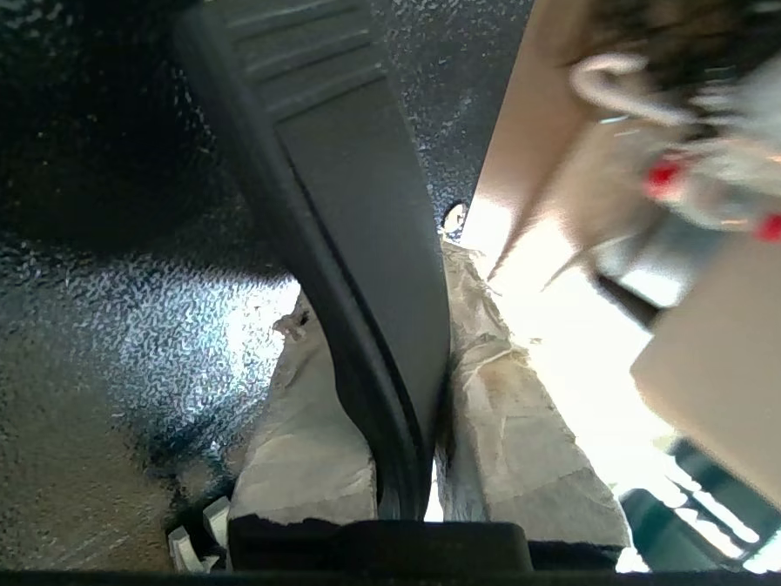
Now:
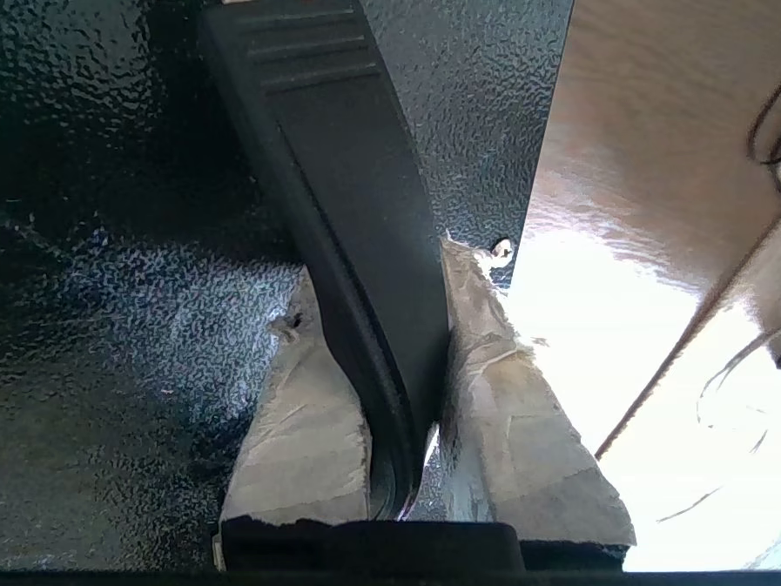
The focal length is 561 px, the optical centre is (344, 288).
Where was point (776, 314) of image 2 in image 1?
[586, 233]
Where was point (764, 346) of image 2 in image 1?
[577, 266]
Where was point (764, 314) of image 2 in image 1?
[575, 232]
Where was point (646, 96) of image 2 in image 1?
out of view
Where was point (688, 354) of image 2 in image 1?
[503, 275]
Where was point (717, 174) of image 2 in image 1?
[514, 78]
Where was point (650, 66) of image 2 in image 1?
out of view
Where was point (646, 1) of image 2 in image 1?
out of view
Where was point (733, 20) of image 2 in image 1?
out of view
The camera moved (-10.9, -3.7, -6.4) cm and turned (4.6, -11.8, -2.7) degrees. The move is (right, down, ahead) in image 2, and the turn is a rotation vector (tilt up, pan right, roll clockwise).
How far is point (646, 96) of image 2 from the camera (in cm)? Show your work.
Same point in image 1: out of view, so can't triangulate
Estimated depth: about 52.0 cm
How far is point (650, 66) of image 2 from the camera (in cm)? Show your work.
Same point in image 1: out of view, so can't triangulate
Estimated depth: about 50.5 cm
